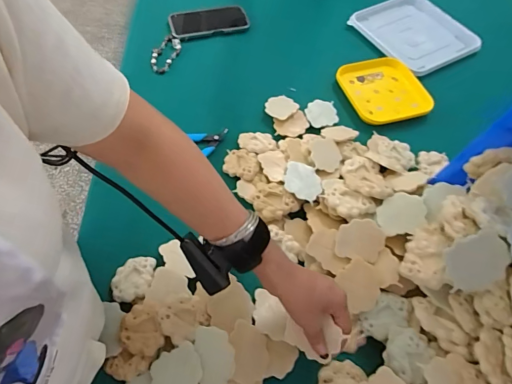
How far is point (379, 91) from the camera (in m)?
0.69
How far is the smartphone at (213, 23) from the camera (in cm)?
80.4
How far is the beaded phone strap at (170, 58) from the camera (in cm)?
74.6
